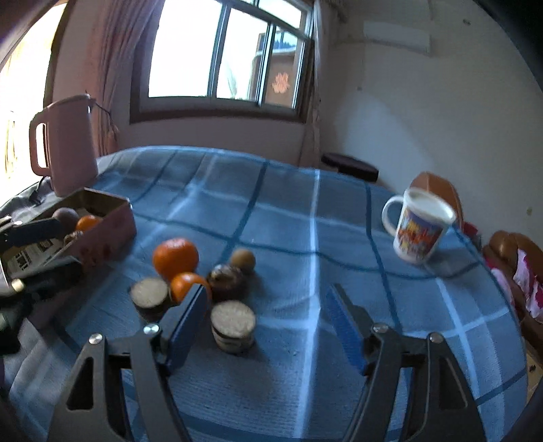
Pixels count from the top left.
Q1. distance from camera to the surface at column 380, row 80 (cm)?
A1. 157.6 cm

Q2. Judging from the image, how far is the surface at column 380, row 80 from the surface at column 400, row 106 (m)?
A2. 0.373 m

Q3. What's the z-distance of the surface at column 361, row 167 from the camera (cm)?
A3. 178.2 cm

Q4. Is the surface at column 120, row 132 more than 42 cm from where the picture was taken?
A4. yep

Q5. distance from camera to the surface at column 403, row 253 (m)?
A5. 0.274 m

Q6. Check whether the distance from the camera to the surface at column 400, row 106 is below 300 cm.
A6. yep

